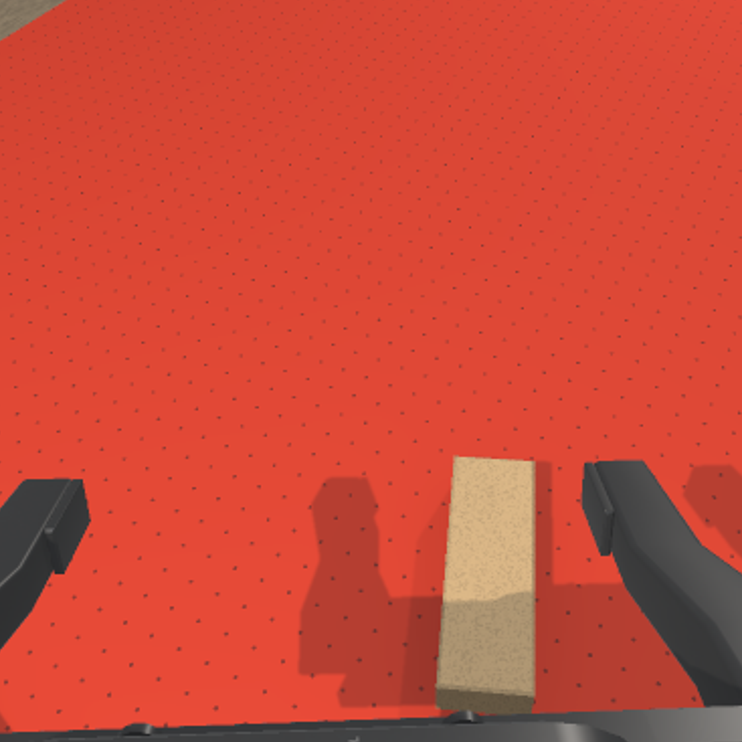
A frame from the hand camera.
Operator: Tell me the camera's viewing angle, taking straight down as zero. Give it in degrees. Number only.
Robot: 43
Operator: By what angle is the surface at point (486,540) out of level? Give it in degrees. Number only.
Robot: 0
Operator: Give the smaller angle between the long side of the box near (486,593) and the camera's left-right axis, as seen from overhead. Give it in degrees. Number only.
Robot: 83
